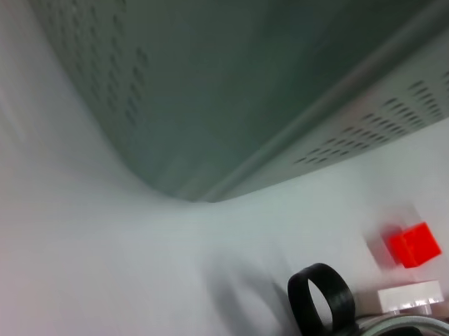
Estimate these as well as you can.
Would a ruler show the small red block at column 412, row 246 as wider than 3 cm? No.
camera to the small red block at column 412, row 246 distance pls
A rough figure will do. Approximately 23 cm.
